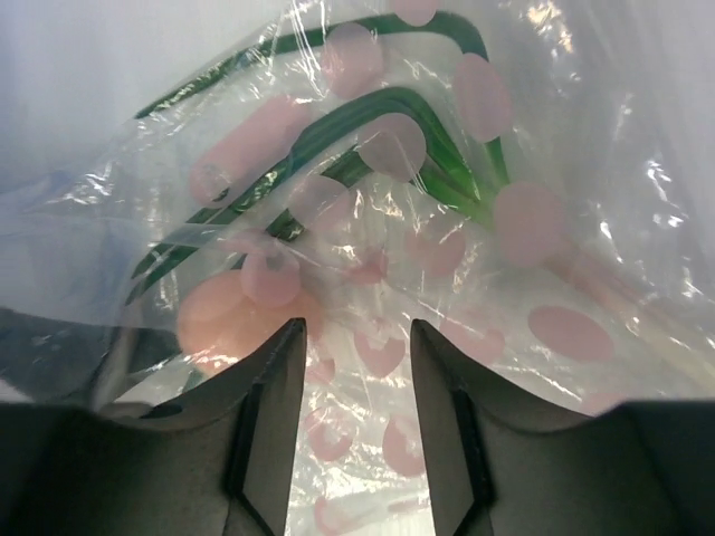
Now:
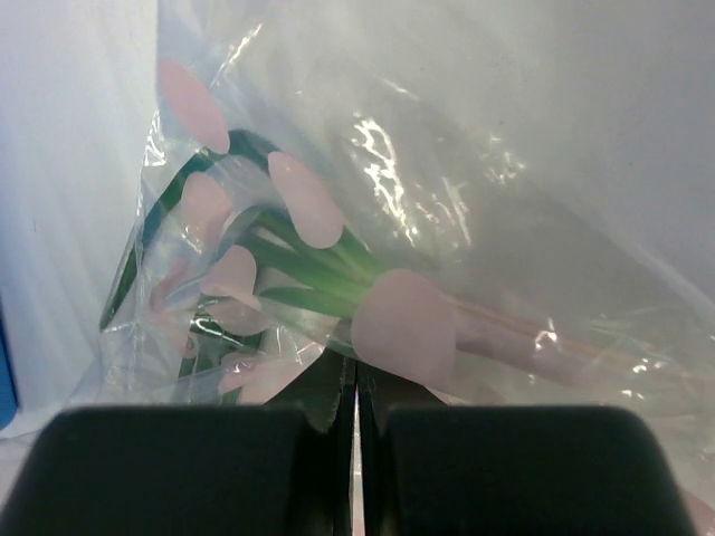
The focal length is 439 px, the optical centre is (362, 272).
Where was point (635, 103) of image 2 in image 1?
out of view
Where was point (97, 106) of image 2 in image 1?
out of view
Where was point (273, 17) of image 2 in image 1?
out of view
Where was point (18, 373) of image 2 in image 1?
out of view
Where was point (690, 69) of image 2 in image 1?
out of view
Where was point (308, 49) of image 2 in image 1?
out of view
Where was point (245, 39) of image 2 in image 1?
out of view
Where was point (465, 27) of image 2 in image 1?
out of view
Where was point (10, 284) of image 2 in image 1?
out of view
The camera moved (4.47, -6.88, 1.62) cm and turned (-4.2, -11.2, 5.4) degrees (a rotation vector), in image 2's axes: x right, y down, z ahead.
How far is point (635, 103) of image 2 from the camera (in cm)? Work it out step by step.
Same point in image 1: out of view, so can't triangulate
Depth: about 9.2 cm
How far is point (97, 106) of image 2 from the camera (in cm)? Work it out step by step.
Same point in image 1: out of view, so can't triangulate
Depth: about 18.4 cm
